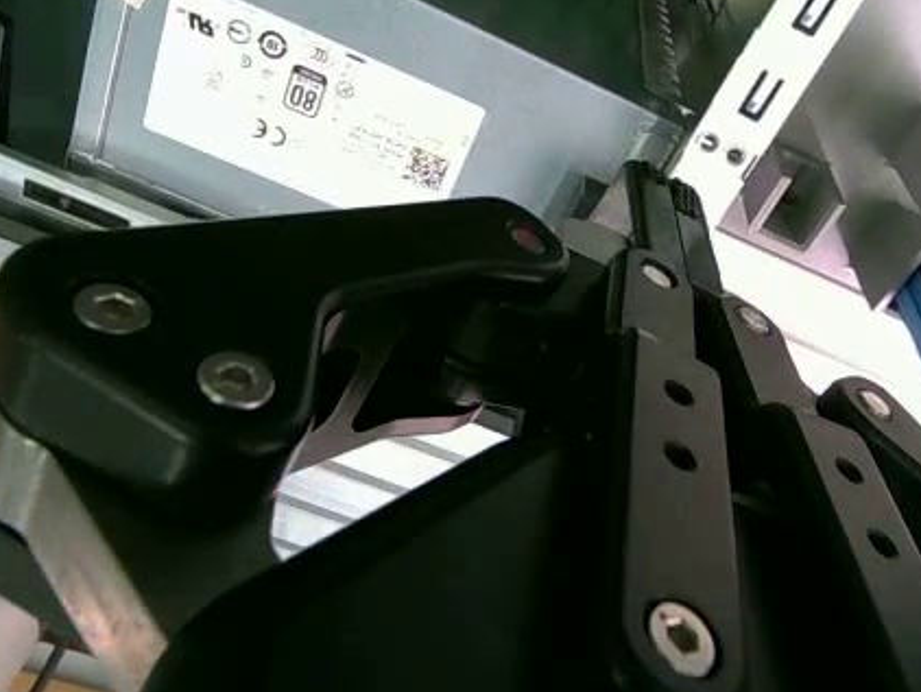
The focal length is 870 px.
How long is the white sticker at (265,94), measured along its longest visible side? Reply in plain English.
Probably 7.6 cm.
What's the camera's distance to the white sticker at (265,94)? Reply in plain English.
It's about 21.1 cm away.
